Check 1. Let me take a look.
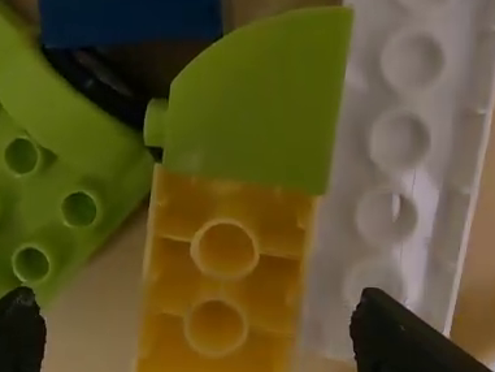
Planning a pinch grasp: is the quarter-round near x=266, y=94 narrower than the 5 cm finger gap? yep
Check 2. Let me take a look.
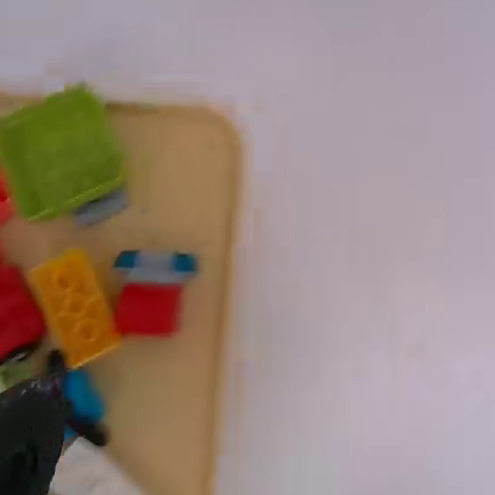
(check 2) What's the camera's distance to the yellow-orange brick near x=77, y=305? 27.2 cm
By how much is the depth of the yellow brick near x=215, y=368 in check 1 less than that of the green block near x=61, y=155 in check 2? 18.8 cm
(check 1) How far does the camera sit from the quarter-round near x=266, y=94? 8.7 cm
